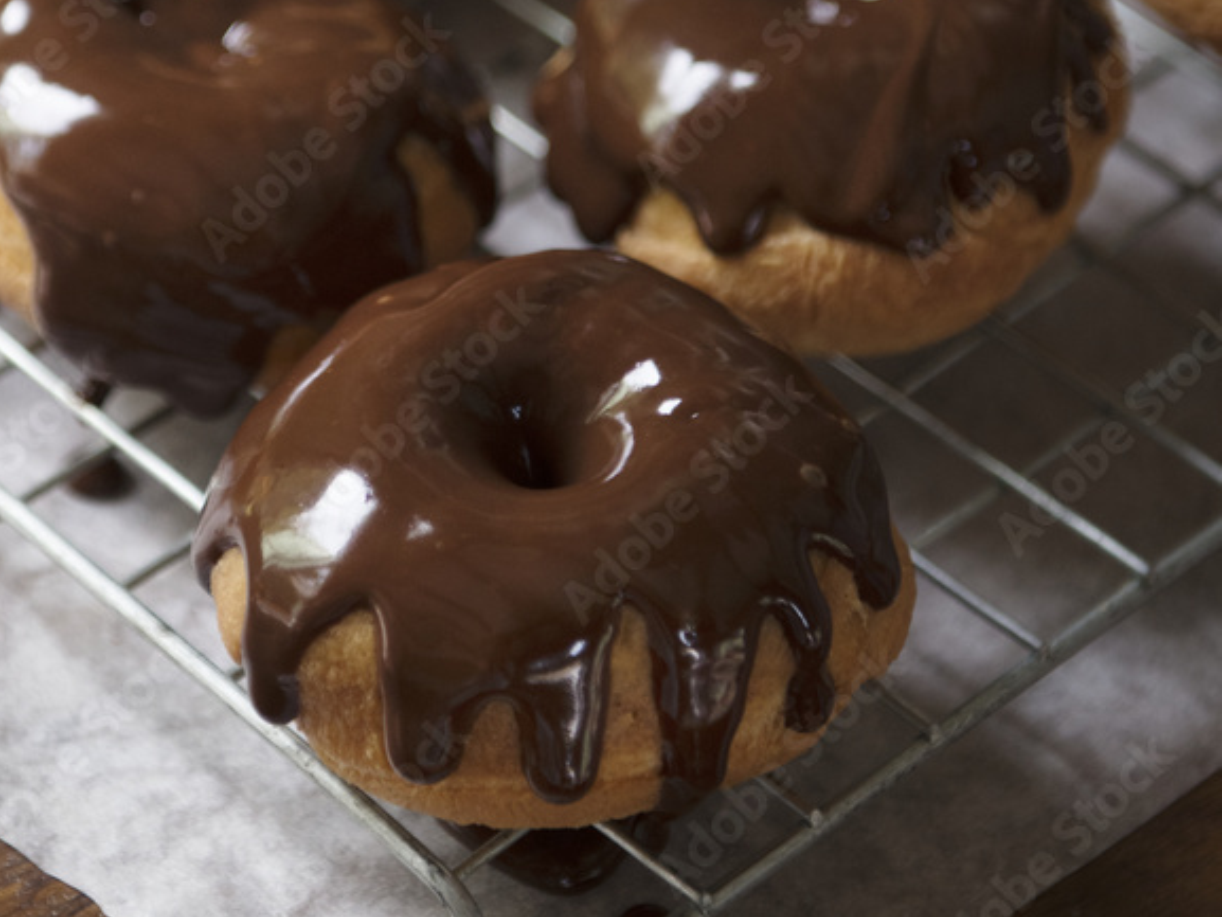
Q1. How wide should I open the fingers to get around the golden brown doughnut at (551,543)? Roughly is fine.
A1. 8 centimetres

